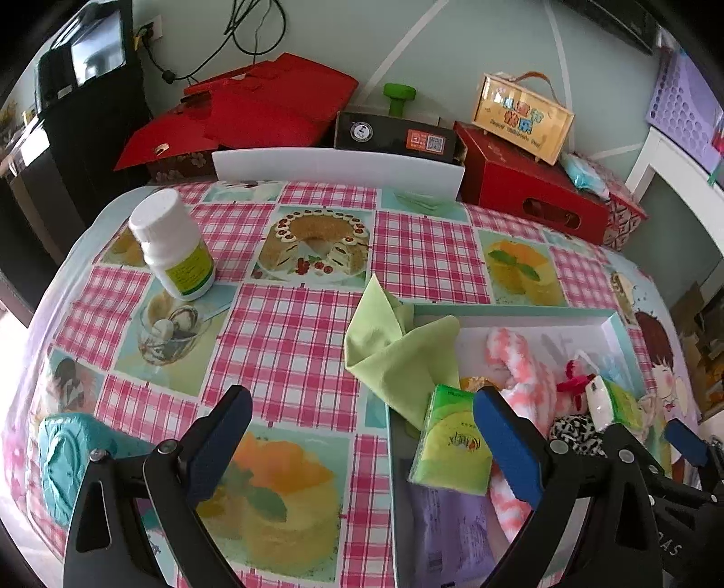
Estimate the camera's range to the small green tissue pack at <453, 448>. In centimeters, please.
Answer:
The small green tissue pack at <453, 448> sits about 13.9 centimeters away.
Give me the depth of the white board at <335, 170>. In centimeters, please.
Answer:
Maybe 37.6 centimeters.
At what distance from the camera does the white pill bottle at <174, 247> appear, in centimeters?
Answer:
It's 18.4 centimeters away.
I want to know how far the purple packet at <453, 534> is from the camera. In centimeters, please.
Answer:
About 12.9 centimeters from the camera.
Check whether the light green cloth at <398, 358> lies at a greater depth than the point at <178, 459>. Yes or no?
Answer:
Yes.
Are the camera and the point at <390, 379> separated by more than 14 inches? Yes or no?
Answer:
No.
